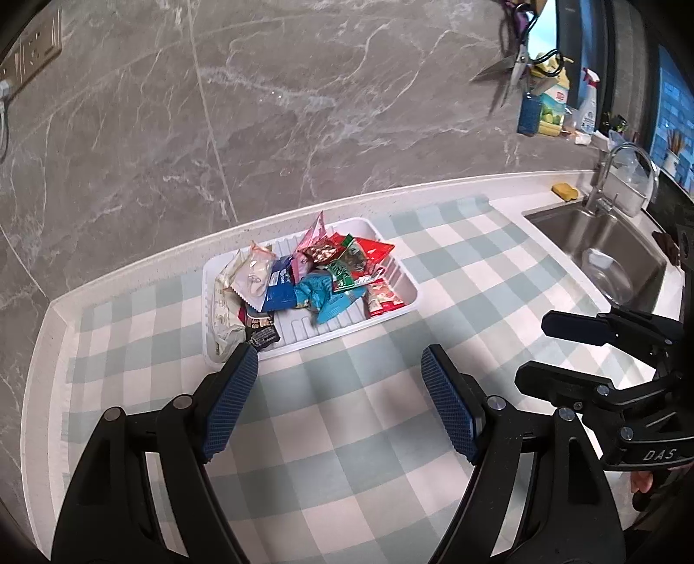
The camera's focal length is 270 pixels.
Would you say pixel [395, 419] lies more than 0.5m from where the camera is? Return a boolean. False
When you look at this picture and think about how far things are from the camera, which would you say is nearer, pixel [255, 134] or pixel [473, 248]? Between pixel [255, 134] and pixel [473, 248], the one closer to the camera is pixel [255, 134].
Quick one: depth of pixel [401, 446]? The range from the camera to pixel [401, 446] is 0.246m.
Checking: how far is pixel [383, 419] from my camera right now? The z-distance from the camera to pixel [383, 419] is 0.275m.
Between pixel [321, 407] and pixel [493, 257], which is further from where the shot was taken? Of pixel [493, 257] and pixel [321, 407], the one with the larger depth is pixel [493, 257].
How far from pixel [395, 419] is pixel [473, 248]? The distance from pixel [473, 248] to pixel [395, 419] is 0.375m.
